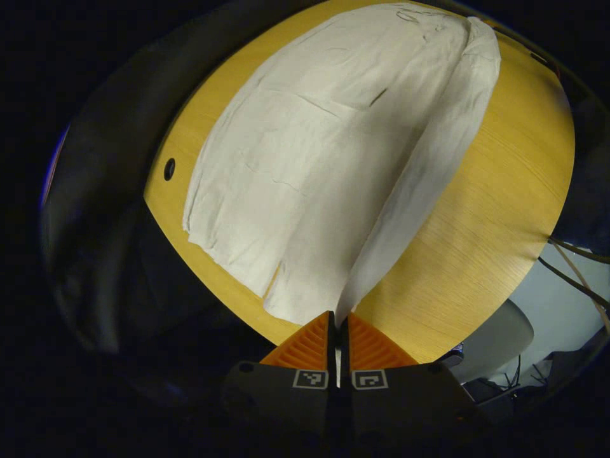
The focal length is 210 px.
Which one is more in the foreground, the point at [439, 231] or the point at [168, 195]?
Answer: the point at [439, 231]
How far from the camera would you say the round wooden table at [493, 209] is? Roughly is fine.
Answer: 13 centimeters
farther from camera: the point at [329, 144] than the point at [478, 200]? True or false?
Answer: true
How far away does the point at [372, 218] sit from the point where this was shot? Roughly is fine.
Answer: 18 centimeters
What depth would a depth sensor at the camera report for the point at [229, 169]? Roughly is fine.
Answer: 27 centimeters
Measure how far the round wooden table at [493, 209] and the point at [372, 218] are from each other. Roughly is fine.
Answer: 13 centimeters
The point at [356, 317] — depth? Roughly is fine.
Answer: 12 centimeters
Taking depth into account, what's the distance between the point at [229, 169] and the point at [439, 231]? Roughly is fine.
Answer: 28 centimeters
